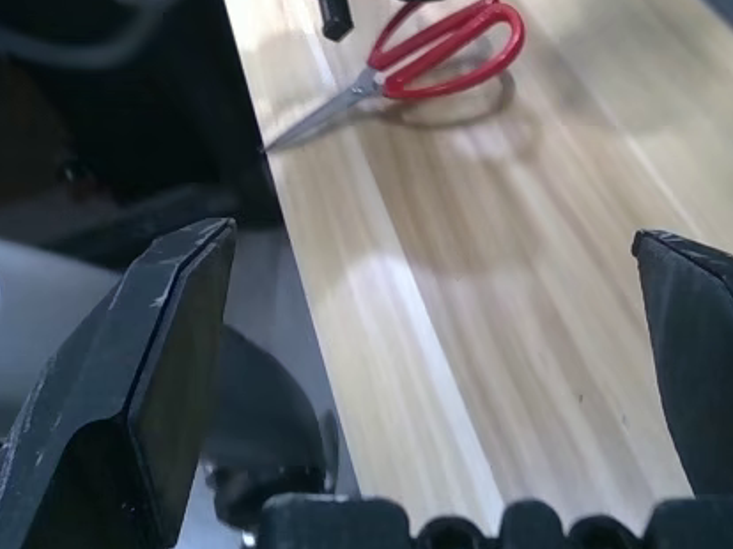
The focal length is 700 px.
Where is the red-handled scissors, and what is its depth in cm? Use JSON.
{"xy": [395, 68], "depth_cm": 41.3}
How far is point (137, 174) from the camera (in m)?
1.097
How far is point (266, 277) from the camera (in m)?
1.061
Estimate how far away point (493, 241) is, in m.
0.351
